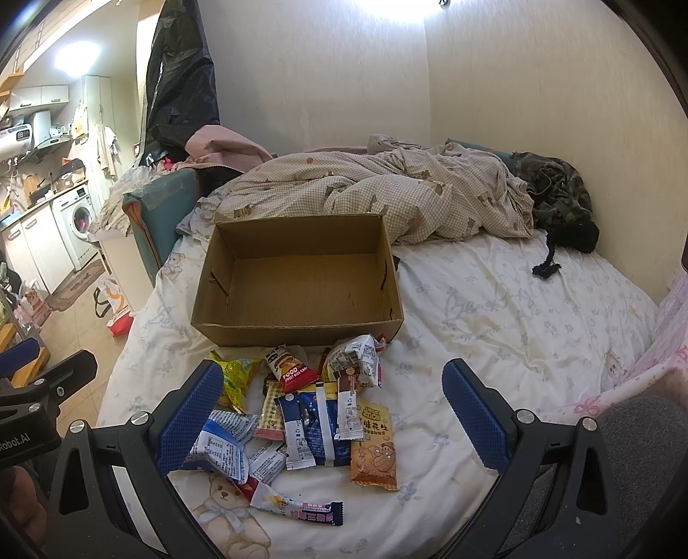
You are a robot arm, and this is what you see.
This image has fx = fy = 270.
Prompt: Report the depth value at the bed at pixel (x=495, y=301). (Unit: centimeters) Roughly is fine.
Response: 42

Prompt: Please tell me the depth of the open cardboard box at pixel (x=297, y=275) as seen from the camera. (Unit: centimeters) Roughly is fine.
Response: 47

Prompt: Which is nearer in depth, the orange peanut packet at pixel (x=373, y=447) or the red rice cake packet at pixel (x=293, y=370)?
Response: orange peanut packet

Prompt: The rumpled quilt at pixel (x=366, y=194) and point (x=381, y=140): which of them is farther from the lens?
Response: point (x=381, y=140)

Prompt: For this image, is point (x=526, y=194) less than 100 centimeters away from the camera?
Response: Yes.

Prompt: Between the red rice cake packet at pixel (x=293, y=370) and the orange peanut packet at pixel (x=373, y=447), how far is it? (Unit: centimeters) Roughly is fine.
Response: 13

